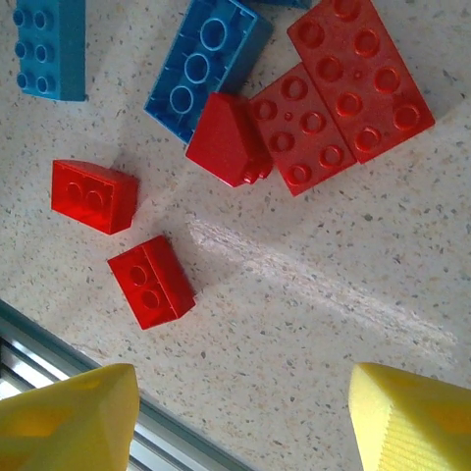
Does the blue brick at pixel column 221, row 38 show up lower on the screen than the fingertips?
No
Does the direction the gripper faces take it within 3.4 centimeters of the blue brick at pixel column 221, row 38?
No
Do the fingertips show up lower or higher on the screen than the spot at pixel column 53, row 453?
Higher
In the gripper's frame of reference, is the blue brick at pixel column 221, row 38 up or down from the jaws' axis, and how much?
Up: 7.7 centimeters
